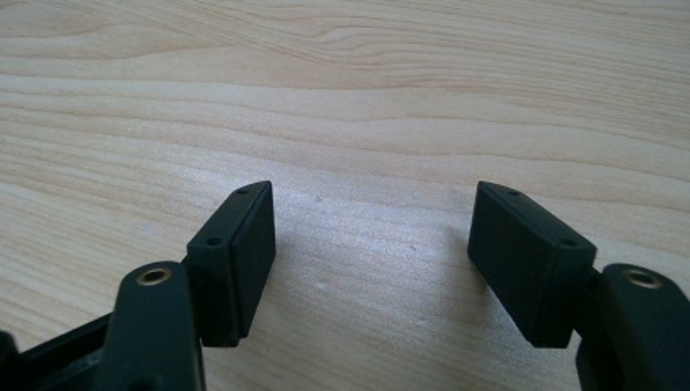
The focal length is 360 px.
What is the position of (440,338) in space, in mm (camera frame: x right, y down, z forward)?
(27, 40, 98)

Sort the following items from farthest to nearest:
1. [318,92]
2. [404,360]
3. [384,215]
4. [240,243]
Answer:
[318,92] > [384,215] > [404,360] > [240,243]

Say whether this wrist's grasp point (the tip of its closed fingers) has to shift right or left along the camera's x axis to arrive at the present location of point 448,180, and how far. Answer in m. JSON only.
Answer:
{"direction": "right", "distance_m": 0.027}

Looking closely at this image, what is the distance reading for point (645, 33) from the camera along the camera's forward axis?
0.530ft

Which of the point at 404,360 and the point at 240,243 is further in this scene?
the point at 404,360

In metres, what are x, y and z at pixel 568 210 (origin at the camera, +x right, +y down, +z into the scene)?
(0.075, 0.005, 0.118)

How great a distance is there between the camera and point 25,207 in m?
0.115

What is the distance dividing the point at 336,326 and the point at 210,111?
0.092 metres

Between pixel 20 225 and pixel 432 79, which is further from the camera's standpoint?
pixel 432 79

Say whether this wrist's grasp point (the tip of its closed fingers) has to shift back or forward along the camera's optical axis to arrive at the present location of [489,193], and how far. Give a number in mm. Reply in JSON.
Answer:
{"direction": "back", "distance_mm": 26}

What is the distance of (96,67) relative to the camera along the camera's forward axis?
0.145 meters

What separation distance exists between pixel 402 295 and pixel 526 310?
0.122 ft

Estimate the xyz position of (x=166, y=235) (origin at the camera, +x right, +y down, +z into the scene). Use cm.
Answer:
(-5.6, 1.3, 11.1)

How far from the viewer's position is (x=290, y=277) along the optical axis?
105 mm

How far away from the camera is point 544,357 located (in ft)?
0.313

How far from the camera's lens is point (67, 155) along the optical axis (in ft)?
0.409

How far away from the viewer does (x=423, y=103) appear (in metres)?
0.139

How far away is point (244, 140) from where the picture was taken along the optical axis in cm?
12.9

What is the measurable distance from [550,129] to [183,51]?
153mm

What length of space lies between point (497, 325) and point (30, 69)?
19.9 cm

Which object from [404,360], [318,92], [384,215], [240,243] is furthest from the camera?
[318,92]

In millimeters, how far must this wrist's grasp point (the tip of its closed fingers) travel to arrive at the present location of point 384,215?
5

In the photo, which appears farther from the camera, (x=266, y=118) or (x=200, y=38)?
(x=200, y=38)

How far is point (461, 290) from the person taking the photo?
0.104 meters

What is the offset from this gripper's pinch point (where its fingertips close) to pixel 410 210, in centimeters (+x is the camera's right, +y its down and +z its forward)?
(1.3, -0.1, 0.4)

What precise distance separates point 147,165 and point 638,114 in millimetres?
187

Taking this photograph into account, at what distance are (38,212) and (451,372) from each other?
0.446 feet
